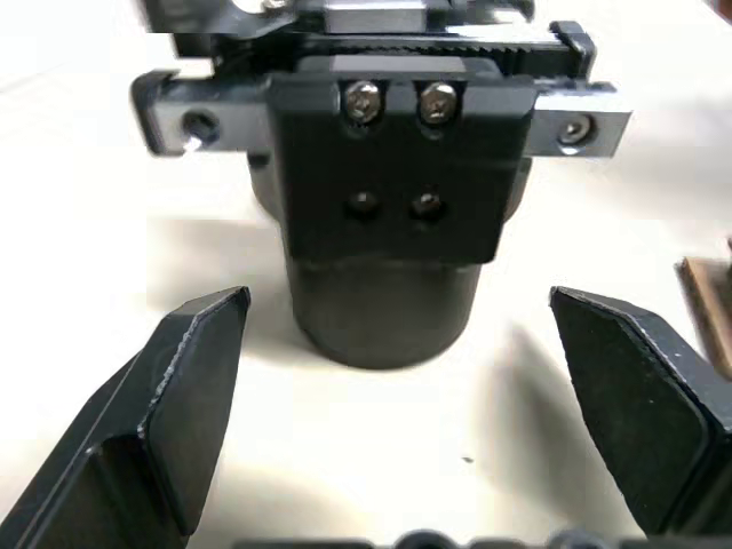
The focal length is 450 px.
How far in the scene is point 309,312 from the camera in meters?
0.100

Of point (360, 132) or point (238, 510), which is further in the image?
point (238, 510)

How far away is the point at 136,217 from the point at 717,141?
0.228 meters

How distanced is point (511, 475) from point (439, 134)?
0.067 metres

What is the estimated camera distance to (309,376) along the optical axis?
0.340ft

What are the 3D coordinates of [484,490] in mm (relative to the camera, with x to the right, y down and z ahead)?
(23, 41, 85)

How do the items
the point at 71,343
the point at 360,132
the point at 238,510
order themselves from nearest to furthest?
the point at 360,132
the point at 238,510
the point at 71,343

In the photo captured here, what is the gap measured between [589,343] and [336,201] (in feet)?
0.185

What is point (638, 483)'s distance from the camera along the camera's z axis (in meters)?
0.070

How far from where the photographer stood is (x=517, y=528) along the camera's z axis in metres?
0.080

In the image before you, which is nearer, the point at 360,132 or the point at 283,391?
the point at 360,132

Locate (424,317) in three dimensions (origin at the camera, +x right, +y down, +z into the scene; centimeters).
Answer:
(1.3, 0.9, 9.5)

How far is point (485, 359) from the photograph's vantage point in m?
0.107

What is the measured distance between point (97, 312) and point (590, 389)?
118 mm

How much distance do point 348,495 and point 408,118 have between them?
0.068 metres

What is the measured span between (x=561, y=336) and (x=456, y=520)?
4.4 cm

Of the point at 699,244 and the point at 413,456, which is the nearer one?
the point at 413,456

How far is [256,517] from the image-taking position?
82 millimetres

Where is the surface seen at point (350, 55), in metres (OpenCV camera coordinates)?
(-0.002, -0.031, 0.065)

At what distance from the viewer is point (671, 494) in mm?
63

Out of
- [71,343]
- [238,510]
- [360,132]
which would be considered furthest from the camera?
[71,343]

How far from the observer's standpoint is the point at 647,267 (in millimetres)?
130

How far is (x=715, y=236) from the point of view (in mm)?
139
